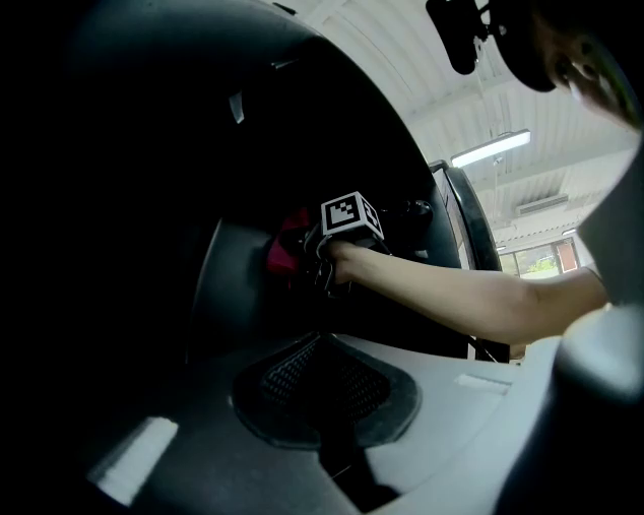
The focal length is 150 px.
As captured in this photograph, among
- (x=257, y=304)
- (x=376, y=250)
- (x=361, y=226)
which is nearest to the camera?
(x=361, y=226)

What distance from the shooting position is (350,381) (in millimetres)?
75

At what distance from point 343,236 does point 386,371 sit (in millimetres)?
191

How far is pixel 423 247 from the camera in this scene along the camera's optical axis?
0.244 metres

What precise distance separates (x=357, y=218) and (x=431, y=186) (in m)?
0.198

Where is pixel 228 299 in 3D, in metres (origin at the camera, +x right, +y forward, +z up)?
(-0.177, 0.258, -0.079)

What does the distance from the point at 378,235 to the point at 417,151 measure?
170 mm

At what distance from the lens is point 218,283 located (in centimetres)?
25.3

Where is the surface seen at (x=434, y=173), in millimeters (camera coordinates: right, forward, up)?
(250, 270, 189)

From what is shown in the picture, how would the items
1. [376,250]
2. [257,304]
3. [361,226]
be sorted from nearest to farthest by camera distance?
1. [361,226]
2. [376,250]
3. [257,304]

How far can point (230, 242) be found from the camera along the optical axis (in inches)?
11.13

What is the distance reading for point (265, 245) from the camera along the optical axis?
1.097ft

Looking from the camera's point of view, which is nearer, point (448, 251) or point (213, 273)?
point (448, 251)

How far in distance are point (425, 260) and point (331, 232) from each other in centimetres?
17.3

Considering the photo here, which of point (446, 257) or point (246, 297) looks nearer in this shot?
point (446, 257)

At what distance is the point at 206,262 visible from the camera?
0.803ft

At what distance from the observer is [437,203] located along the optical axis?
0.241 metres

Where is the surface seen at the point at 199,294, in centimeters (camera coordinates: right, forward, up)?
(-21.7, 22.6, -6.5)

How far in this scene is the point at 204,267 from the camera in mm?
241

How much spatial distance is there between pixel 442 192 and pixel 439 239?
12.4 cm

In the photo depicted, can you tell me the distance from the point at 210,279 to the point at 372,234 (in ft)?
0.952

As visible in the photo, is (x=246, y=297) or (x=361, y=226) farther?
(x=246, y=297)

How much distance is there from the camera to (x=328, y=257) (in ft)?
0.796
